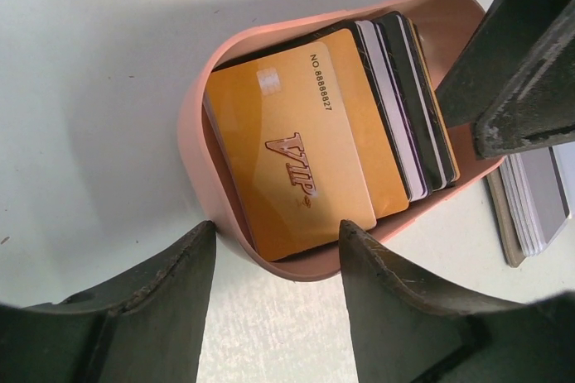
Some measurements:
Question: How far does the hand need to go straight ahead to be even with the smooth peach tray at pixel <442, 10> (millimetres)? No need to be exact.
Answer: 120

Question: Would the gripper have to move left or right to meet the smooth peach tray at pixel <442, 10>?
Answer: right

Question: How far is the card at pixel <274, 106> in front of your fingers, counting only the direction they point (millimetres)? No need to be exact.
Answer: 43

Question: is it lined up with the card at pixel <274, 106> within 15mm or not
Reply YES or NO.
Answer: NO

